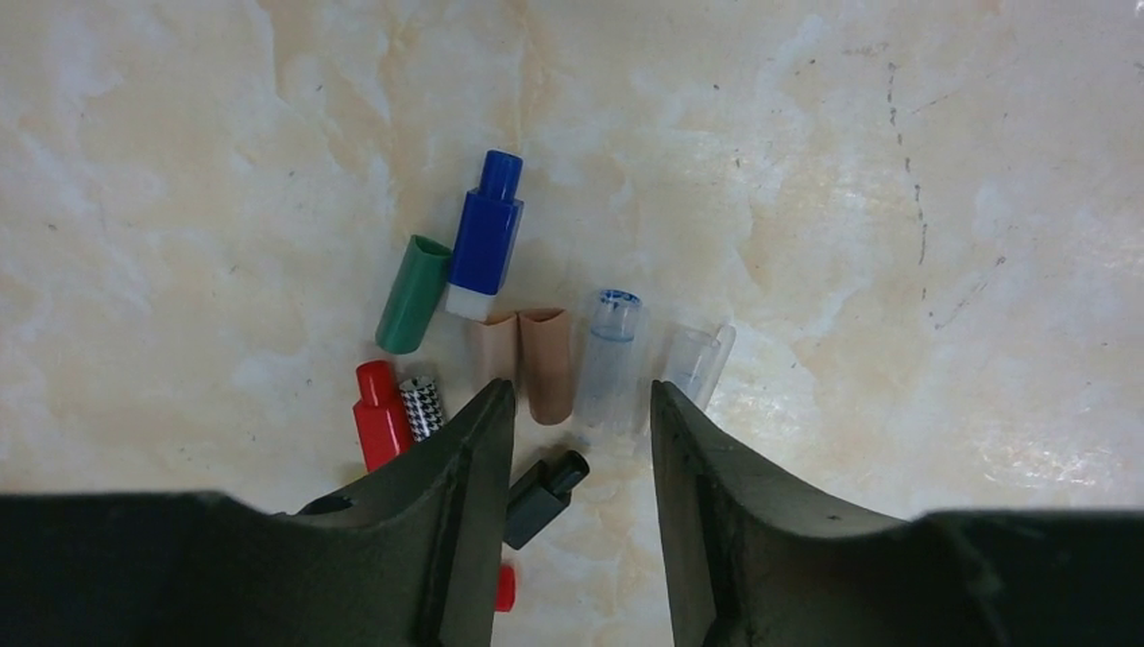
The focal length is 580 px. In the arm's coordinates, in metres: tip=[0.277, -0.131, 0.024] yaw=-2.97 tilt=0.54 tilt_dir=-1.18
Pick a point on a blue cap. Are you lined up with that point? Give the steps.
Blue cap: at (502, 165)
Where the gripper would land: (588, 375)
Gap right in the picture: about -0.021 m
Gap up in the picture: about 0.057 m
Picture right, in the arm's axes = (cos(yaw), sin(yaw)) = (cos(-2.97), sin(-2.97)) = (-0.985, -0.171)
Picture up, in the arm's axes = (-sin(yaw), cos(yaw)) = (0.171, -0.985)
Move = gap right * picture right + gap up * picture up = -0.021 * (-0.985, -0.171) + 0.057 * (0.171, -0.985) = (0.030, -0.053) m
Goal = tip + move = (0.277, -0.131) + (0.030, -0.053) = (0.307, -0.184) m
Length of the move = sqrt(0.030^2 + (-0.053)^2) = 0.061 m
Lined up (within 0.02 m)? 0.061 >= 0.02, so no
